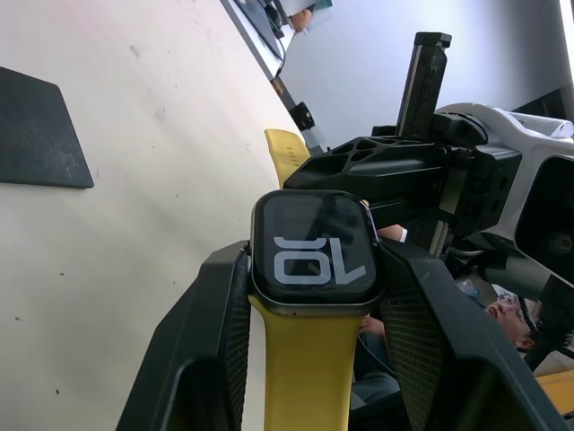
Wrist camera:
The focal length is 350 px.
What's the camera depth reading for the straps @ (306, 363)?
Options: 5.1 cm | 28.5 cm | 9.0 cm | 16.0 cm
9.0 cm
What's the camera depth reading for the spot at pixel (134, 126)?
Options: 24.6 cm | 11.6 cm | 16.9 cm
24.6 cm
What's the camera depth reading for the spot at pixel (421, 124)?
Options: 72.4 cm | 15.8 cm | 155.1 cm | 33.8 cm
15.8 cm
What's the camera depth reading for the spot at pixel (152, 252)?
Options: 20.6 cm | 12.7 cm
20.6 cm
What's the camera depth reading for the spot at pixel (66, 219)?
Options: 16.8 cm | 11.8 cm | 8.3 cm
16.8 cm
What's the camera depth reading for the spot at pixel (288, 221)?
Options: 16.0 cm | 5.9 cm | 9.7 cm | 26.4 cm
9.7 cm
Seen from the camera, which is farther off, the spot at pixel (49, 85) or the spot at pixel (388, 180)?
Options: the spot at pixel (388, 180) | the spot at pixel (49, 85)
the spot at pixel (49, 85)
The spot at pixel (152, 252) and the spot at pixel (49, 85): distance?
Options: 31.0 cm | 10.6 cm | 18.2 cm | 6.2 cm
10.6 cm
